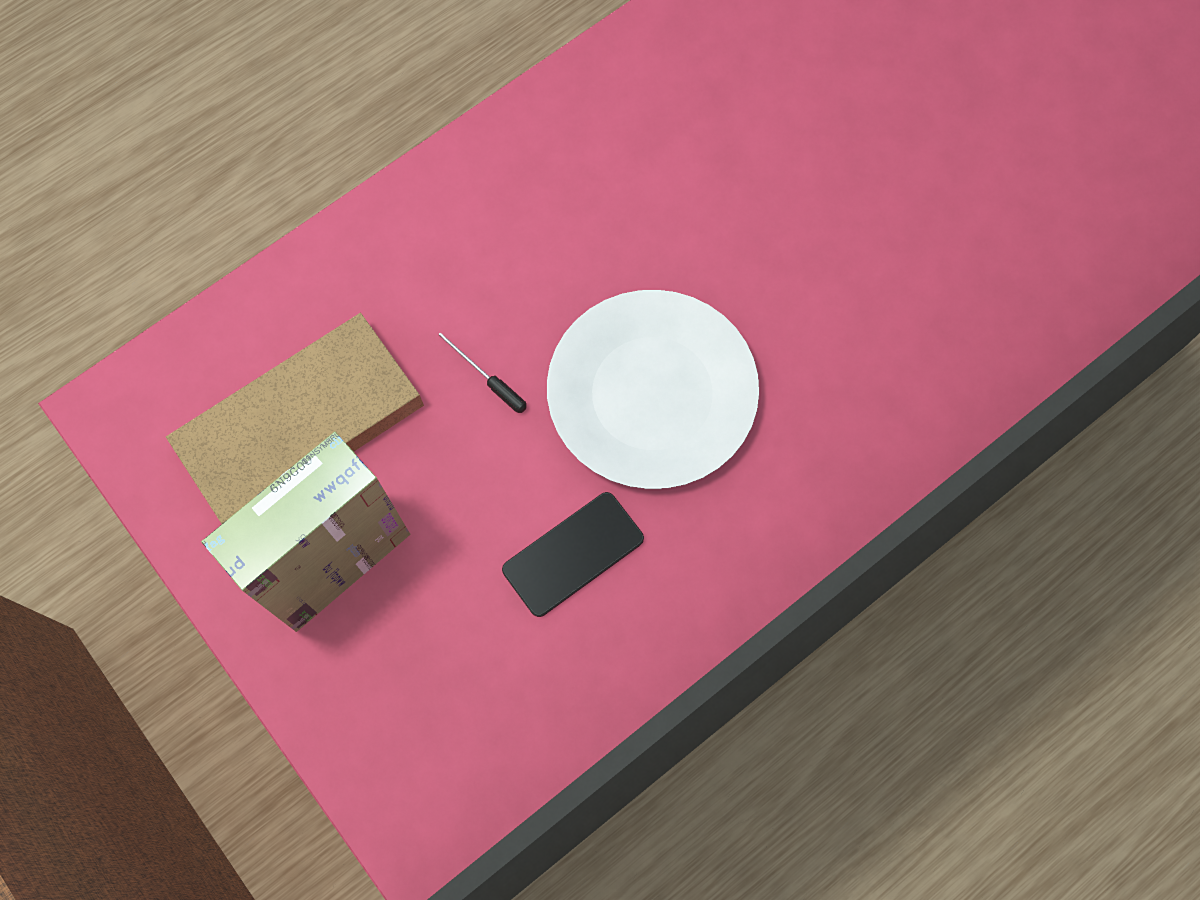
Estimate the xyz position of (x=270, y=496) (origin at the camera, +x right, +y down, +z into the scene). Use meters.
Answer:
(-0.313, 0.044, 1.263)

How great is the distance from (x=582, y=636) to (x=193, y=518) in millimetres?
456

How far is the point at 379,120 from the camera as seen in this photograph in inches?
94.25

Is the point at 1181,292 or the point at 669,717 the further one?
the point at 1181,292

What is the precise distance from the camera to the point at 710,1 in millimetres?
1688

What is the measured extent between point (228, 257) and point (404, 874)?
1.299 meters

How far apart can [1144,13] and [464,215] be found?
893 millimetres

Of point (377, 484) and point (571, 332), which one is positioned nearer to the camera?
point (377, 484)

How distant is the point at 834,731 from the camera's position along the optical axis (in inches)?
80.89

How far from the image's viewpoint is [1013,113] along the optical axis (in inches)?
64.30

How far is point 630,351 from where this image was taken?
5.047ft

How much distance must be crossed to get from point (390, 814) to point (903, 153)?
0.974 metres

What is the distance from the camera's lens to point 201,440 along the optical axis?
1.476 m

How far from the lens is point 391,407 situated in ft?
4.873

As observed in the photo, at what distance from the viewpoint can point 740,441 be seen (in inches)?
58.37

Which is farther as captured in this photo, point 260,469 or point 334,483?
point 260,469

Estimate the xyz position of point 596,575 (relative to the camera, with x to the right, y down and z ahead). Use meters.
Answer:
(-0.004, 0.137, 1.455)
